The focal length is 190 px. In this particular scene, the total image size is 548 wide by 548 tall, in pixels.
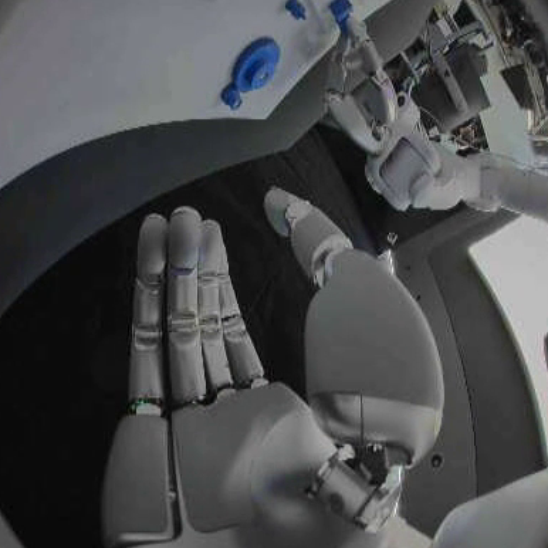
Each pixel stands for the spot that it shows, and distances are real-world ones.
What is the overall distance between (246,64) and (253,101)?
3.95 inches

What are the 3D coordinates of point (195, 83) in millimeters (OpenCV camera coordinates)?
(-71, -141, 133)

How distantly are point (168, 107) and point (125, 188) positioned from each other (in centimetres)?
11.0

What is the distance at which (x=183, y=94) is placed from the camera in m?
0.136

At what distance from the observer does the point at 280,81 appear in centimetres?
23.3

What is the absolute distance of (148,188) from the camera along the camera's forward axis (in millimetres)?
231

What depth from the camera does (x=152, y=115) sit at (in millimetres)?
128

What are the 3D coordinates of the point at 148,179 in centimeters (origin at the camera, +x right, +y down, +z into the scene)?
(-17.2, -10.4, 21.6)

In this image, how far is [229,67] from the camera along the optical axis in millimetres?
144

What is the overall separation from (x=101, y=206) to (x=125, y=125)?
0.355ft

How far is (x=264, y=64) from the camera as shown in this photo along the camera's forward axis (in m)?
0.150

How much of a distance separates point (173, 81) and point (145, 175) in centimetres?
12.7

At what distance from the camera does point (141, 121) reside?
0.123 meters

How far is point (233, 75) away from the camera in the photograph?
0.504 feet

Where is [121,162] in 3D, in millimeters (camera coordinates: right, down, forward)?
(-162, -96, 151)

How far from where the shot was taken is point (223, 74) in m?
0.148
